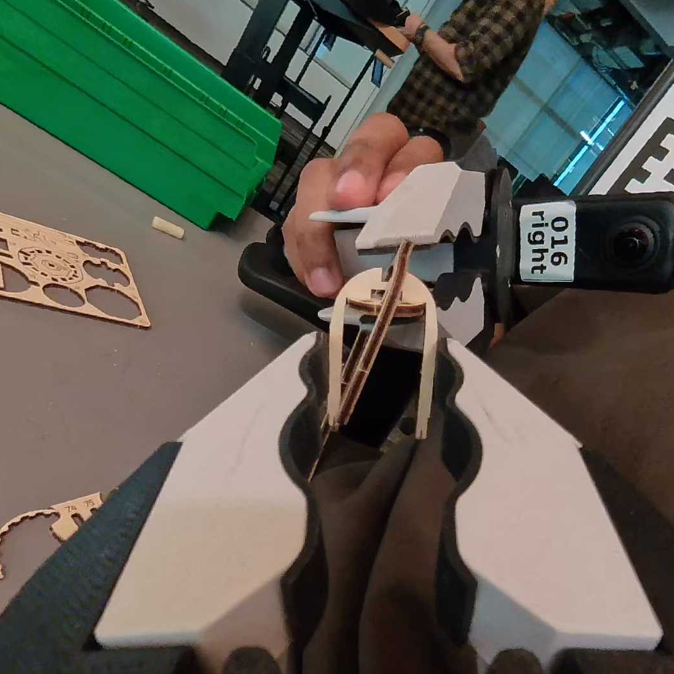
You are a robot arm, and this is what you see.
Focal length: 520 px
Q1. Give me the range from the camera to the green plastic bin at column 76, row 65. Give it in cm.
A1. roughly 47.5cm

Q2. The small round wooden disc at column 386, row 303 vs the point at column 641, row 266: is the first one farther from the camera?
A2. no

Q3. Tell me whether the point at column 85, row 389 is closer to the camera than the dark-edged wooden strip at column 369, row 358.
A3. no

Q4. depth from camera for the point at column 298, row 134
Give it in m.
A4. roughly 4.669m

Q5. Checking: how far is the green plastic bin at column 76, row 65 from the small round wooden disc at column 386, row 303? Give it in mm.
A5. roughly 456mm

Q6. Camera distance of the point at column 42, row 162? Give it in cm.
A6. roughly 45.5cm

